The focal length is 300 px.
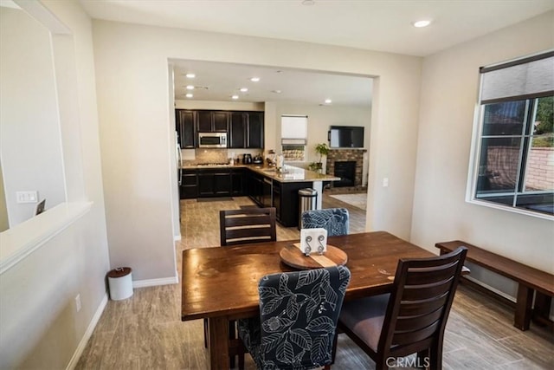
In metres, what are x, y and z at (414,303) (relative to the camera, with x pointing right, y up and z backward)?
(0.72, -0.63, -1.56)

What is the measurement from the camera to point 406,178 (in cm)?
406

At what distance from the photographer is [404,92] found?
3869 millimetres

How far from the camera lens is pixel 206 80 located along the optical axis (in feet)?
17.7

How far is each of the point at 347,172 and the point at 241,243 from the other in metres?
8.06

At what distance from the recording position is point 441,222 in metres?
3.73

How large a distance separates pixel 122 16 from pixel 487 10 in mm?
3236

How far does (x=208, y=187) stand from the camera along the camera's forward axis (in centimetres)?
820

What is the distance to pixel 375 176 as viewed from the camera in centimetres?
389

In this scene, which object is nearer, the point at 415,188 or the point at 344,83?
the point at 415,188

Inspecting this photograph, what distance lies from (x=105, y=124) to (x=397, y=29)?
10.00 feet

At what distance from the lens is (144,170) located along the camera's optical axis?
3027mm

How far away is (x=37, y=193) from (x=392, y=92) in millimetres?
4137

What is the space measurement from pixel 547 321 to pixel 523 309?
10.7 inches

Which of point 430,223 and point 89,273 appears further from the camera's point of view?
point 430,223

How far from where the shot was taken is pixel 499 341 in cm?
240

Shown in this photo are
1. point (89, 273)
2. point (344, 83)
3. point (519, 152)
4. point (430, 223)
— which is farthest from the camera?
point (344, 83)

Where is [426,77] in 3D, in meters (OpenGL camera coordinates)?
(1.94, 1.39, -3.84)

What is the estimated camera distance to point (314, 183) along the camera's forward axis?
555 cm

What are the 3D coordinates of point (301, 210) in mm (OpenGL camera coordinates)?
(450, -473, -5383)

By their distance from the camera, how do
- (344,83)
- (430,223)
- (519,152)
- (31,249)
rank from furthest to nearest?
1. (344,83)
2. (430,223)
3. (519,152)
4. (31,249)

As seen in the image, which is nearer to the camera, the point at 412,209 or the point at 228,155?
the point at 412,209

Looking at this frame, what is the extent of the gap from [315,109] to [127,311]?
7.87 m
